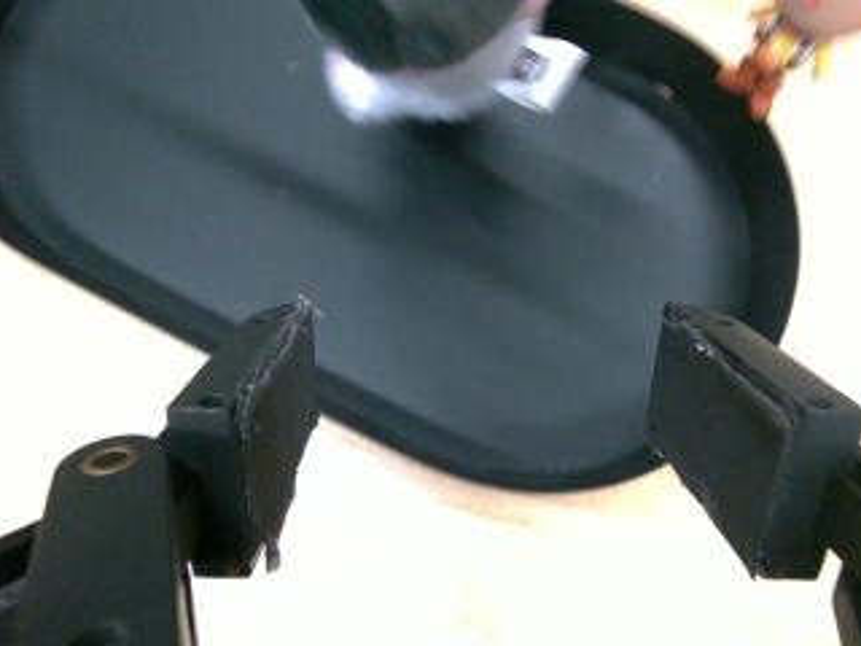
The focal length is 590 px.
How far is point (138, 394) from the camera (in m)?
0.206
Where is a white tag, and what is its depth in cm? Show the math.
Position in the image: (550, 60)
Edge pixels: (521, 103), (563, 40)
Size in the image = √((563 - 521)² + (103 - 40)²) = 76 px
True size ≈ 2.6 cm
Distance from the camera = focal length · true size / size in the image = 590 · 2.6 / 76 = 20.2 cm
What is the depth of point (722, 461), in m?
0.083
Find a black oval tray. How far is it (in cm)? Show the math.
Position in the image: (491, 243)
Edge pixels: (12, 244), (797, 244)
Size in the image = 797 - 12 = 785 px
True size ≈ 25.6 cm
Distance from the camera = focal length · true size / size in the image = 590 · 25.6 / 785 = 19.2 cm
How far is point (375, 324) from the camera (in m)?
0.202
